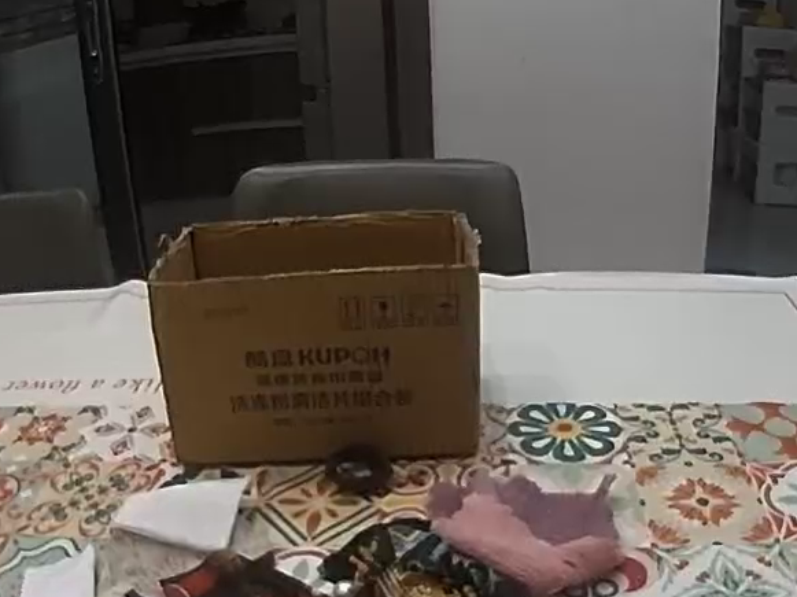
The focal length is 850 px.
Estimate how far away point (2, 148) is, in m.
1.85
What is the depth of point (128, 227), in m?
1.92
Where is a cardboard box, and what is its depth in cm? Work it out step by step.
Location: (305, 336)
Endpoints: (157, 344), (478, 332)
Apparent size = √((478 - 157)² + (344 - 332)²) = 321 px
Actual size ≈ 22.7 cm
Distance = focal length · actual size / apparent size = 850 · 22.7 / 321 = 60.1 cm
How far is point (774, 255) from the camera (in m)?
3.11
